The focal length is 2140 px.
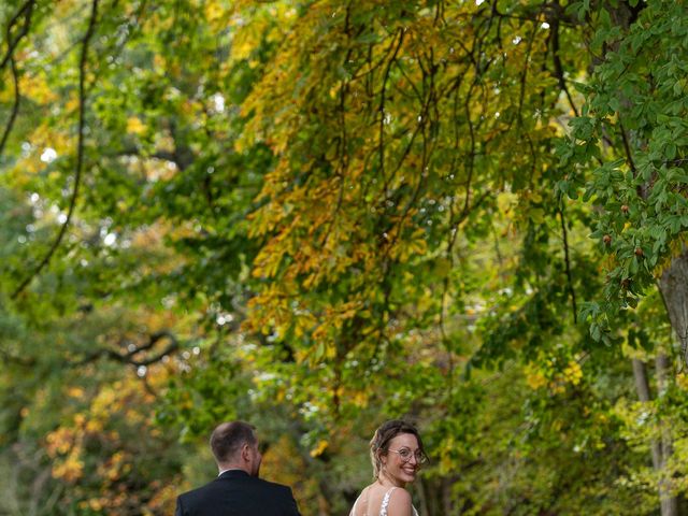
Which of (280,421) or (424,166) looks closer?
(424,166)

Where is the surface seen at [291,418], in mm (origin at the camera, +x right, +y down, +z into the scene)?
(-940, 2897, 38656)

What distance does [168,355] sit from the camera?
161 feet

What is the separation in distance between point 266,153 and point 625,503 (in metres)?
5.60

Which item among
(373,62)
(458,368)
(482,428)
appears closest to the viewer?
(373,62)

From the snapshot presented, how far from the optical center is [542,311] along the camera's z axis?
18.4m

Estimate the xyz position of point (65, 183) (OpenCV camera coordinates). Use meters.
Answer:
(-3.40, -0.91, 26.14)

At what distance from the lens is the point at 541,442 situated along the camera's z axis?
22125mm

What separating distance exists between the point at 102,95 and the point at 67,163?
1.08m

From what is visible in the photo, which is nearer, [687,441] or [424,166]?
[424,166]

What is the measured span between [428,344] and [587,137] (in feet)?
79.6

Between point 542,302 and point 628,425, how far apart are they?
237 centimetres

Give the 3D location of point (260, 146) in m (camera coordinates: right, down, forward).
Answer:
(-0.89, -1.19, 23.00)

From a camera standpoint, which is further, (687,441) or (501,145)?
(687,441)

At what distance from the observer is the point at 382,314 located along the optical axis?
53.6 feet

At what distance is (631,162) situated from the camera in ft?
34.4

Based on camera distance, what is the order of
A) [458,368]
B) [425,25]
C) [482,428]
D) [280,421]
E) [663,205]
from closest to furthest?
[663,205], [425,25], [458,368], [482,428], [280,421]

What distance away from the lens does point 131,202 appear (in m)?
25.7

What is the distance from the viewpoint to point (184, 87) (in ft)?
114

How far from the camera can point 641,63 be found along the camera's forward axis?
9.55m

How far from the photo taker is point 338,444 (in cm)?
3956

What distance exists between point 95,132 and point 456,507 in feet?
24.9

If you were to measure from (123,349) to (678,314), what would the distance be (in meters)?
39.0
